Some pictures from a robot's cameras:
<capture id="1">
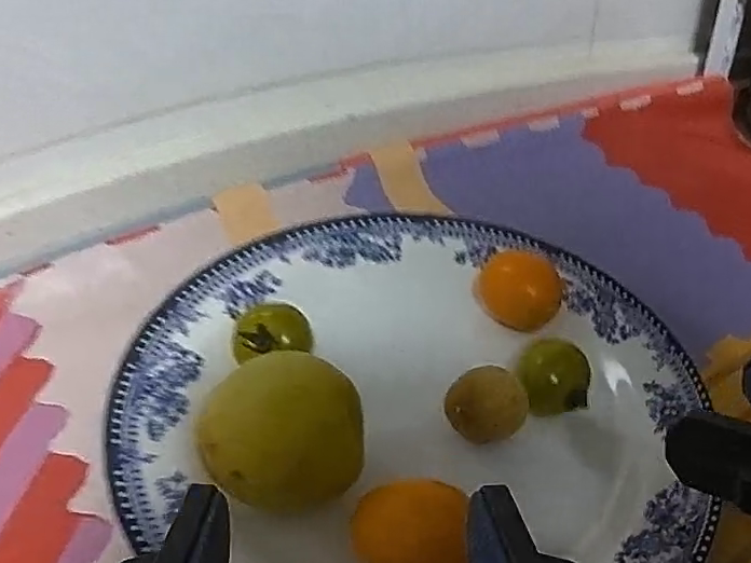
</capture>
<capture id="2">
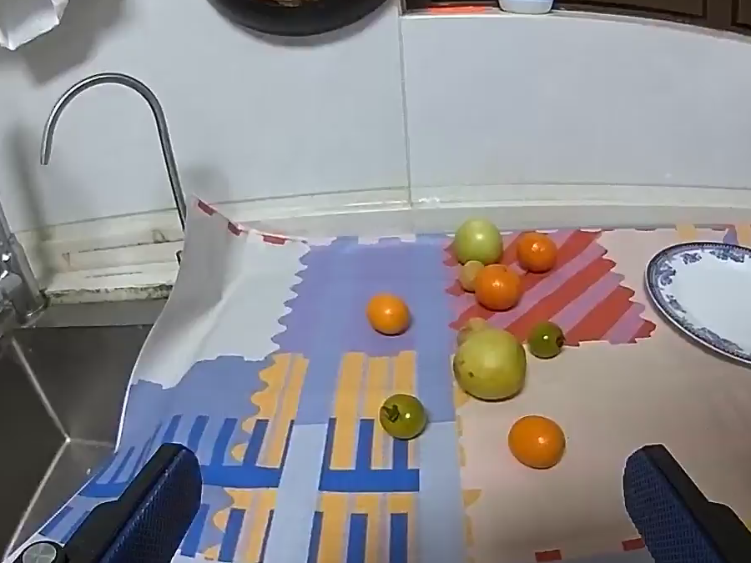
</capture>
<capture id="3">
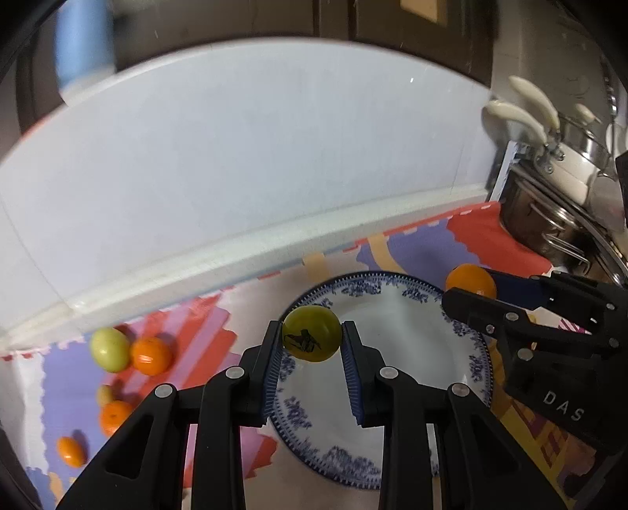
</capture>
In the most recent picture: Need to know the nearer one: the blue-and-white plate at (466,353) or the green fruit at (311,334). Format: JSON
{"estimate": "green fruit"}

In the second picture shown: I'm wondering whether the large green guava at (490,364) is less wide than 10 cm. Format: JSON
{"estimate": true}

